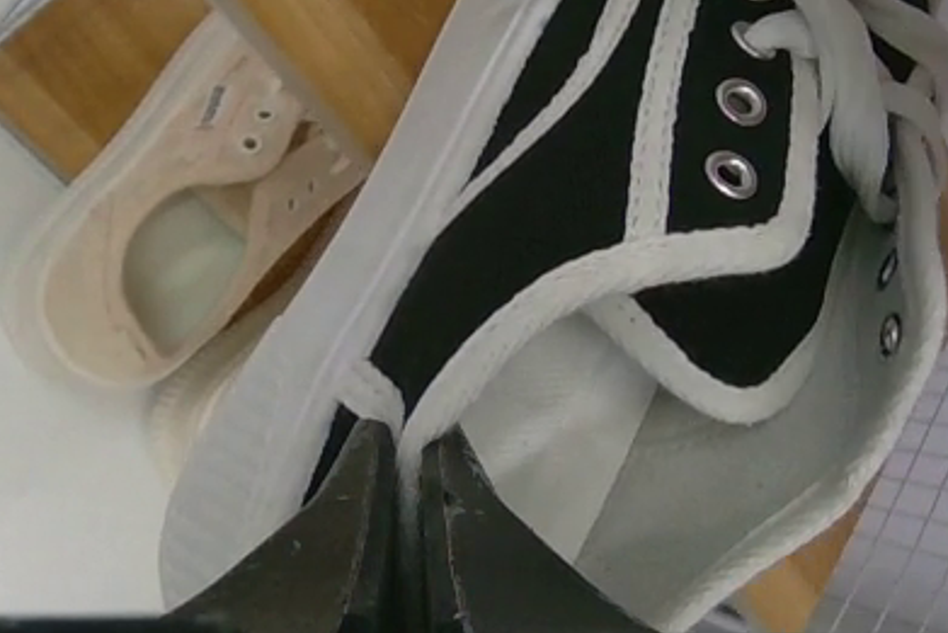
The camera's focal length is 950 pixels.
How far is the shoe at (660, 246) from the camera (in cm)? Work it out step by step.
Actual size ≈ 9.9 cm
Endpoints: (410, 103), (916, 394)
Size in pixels = √((916 - 410)² + (394 - 103)²) = 584 px
Distance from the camera = focal length · actual size / size in pixels = 950 · 9.9 / 584 = 16.1 cm
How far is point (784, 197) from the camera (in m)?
0.161
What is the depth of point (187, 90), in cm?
38.9
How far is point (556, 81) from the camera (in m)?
0.159
